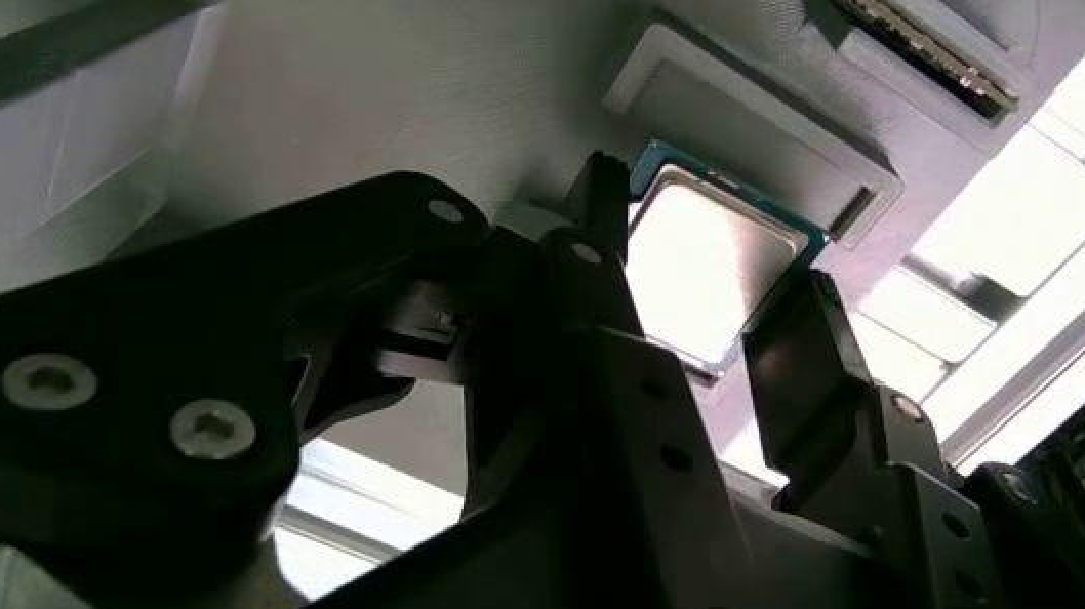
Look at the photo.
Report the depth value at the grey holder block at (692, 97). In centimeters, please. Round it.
15 cm.
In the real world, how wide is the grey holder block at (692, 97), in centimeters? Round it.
2 cm.
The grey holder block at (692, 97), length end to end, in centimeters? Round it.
6 cm.
